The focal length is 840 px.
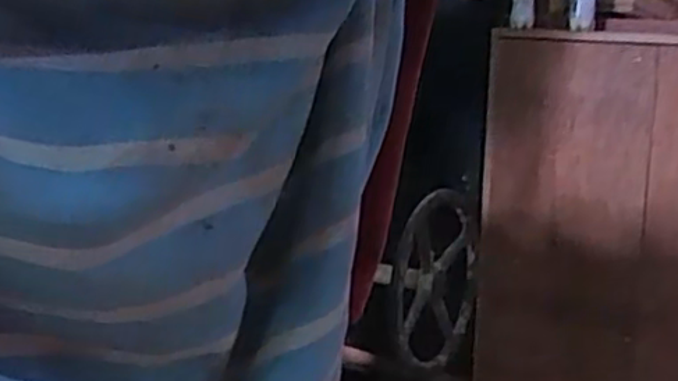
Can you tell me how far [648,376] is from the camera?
65.19 inches

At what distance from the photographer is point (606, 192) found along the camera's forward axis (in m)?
1.76

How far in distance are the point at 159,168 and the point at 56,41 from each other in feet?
0.12

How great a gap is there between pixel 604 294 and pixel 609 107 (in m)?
0.39

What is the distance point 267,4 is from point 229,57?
13 mm

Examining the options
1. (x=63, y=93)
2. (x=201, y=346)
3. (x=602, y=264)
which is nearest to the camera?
(x=63, y=93)

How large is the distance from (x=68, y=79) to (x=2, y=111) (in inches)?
0.56

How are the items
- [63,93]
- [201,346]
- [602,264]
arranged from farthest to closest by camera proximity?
[602,264] > [201,346] > [63,93]

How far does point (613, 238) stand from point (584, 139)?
8.72 inches

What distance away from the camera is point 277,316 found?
208mm

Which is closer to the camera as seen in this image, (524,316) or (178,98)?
(178,98)

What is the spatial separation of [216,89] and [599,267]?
1707 millimetres

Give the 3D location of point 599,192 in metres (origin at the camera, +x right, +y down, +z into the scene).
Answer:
(0.560, 0.005, 1.771)

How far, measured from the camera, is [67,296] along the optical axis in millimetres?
164

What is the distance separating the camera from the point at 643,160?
5.623 feet

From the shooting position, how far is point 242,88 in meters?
0.17

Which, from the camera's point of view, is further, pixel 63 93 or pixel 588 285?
pixel 588 285

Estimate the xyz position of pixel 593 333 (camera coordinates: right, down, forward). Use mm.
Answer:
(538, 302, 1739)

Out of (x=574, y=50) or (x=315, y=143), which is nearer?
(x=315, y=143)

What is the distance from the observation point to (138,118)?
0.536 feet

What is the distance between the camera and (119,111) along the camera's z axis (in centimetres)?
16.3

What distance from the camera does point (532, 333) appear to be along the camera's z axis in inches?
71.85

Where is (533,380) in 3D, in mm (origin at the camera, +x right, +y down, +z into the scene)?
(425, 415, 1804)
